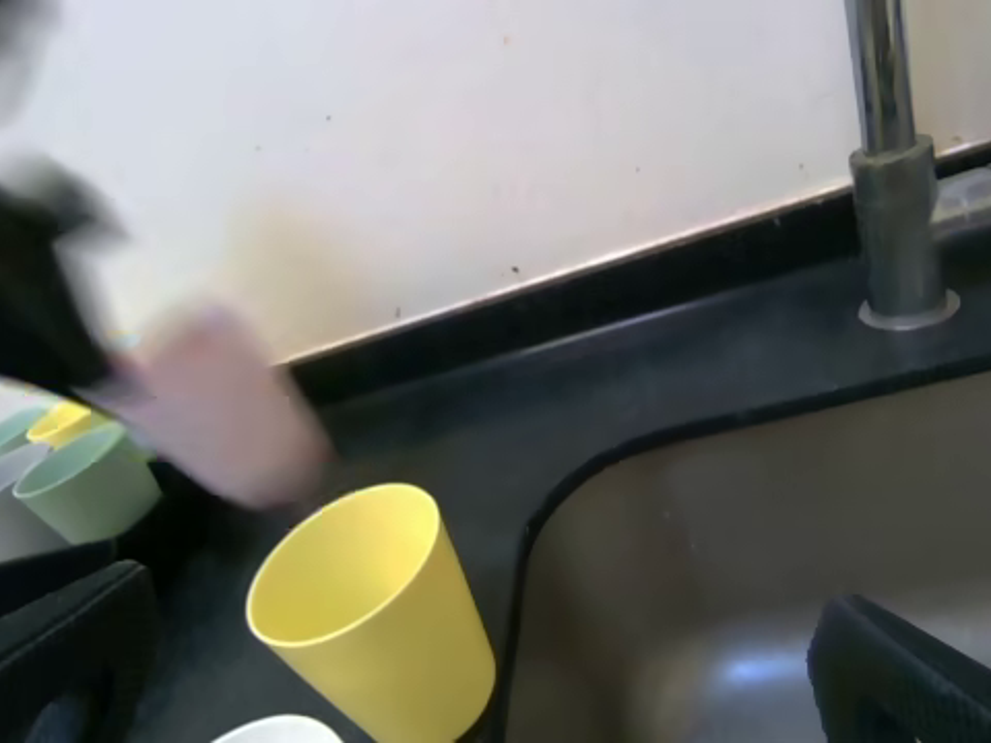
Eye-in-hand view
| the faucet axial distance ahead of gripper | 265 mm |
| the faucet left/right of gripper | Right |
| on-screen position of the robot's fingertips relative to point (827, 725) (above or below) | Above |
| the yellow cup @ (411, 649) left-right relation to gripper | Left |
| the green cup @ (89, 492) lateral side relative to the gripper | Left |
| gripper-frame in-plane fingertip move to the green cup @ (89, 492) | 254 mm to the left, then 188 mm down |
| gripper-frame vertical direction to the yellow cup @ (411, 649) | Down |
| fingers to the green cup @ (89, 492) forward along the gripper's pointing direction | 265 mm |
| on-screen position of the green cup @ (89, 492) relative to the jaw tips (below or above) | Above |
